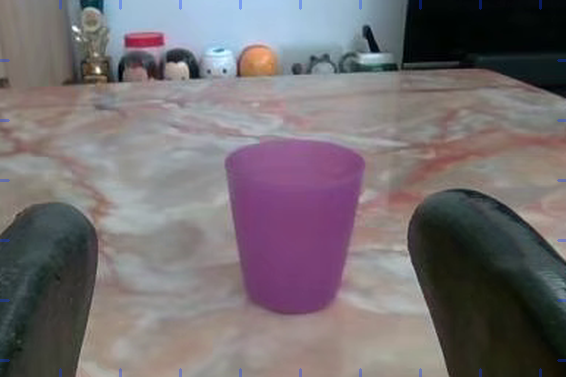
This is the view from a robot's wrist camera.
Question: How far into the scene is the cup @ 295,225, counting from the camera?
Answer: 29.4 centimeters

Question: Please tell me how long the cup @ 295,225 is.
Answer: 10.0 centimeters

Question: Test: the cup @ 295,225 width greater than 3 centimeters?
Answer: yes

